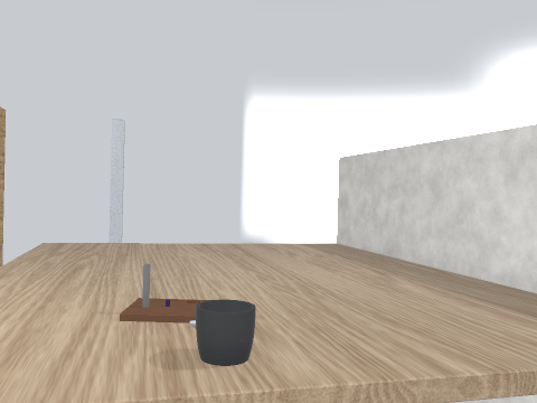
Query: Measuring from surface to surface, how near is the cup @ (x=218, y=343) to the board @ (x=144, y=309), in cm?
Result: About 10.9cm.
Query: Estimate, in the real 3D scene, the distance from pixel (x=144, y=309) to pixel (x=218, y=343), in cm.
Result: About 24.1cm.
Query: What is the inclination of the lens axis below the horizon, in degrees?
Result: About 1°.
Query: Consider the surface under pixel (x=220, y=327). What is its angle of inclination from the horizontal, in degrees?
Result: About 88°.
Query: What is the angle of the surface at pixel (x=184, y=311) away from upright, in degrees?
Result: About 88°.
